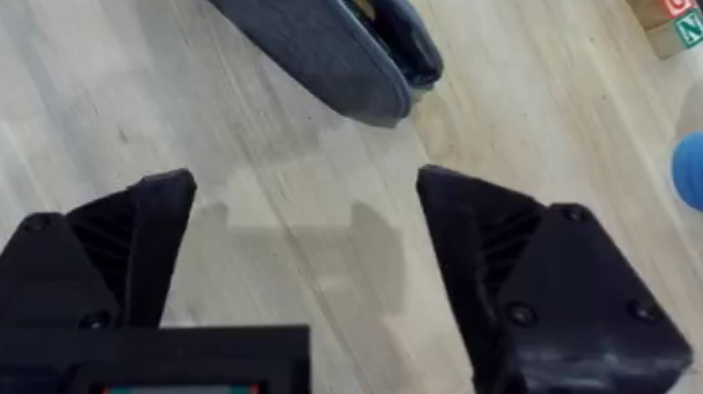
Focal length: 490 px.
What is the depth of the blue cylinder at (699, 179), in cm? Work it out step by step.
Physical span ≈ 6.9 cm
Opposite edges: (699, 132), (699, 209)
Span in pixels = 209 − 132 = 77 px
Distance from the camera = focal length × physical span / span in pixels = 490 × 6.9 / 77 = 43.9 cm
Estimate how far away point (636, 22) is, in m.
0.46
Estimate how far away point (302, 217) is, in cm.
39.1
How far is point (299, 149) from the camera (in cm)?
39.5
